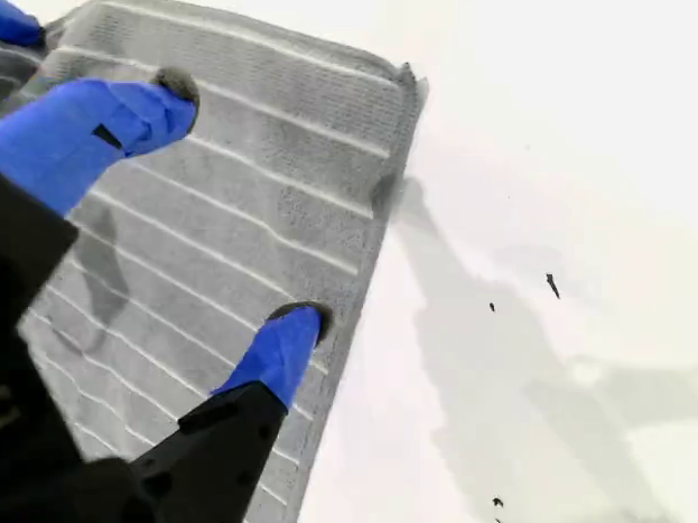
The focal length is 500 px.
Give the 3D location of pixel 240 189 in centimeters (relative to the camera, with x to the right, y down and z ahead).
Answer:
(-5.1, -3.4, 24.0)

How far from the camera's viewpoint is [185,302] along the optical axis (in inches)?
10.67

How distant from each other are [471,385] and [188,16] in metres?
0.207

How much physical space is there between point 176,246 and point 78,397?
0.492 ft

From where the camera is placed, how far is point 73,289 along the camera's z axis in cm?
32.2

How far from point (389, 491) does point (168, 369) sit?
0.459 feet

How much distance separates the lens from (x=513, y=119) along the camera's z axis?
17.3 cm

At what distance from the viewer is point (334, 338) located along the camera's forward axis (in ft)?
0.743

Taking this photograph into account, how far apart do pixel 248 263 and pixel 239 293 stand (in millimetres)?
17

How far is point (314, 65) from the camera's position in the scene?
207 mm

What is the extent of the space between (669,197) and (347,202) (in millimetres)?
113

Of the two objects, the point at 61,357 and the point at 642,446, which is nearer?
the point at 642,446

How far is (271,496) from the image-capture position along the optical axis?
0.844ft

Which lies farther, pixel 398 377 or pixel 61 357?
pixel 61 357

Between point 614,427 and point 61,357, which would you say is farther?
point 61,357

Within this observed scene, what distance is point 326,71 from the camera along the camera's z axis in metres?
0.204

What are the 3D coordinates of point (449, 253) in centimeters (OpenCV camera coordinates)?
(3.9, -0.3, 19.4)

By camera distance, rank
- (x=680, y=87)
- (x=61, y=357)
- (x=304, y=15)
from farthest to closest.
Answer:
(x=61, y=357) > (x=304, y=15) > (x=680, y=87)

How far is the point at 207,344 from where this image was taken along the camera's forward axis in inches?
10.51

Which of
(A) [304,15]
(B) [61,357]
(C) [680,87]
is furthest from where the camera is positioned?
(B) [61,357]

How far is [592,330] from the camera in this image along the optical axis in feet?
0.562

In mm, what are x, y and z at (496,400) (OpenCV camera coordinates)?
(56, 53, 193)

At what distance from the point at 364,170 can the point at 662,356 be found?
122 mm
